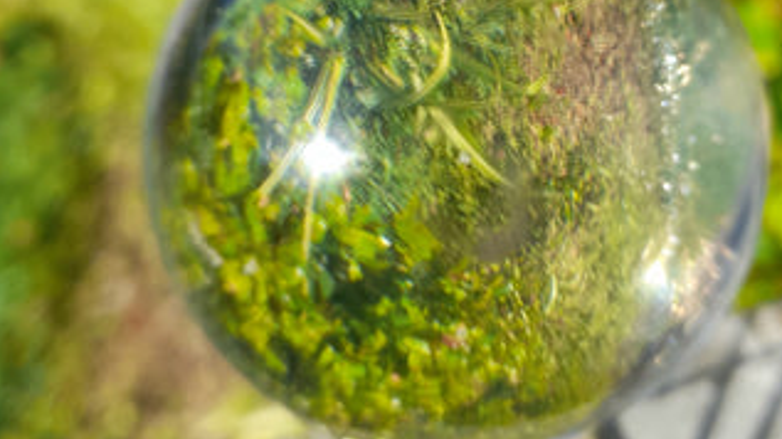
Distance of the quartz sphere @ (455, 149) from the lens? About 0.177 meters.
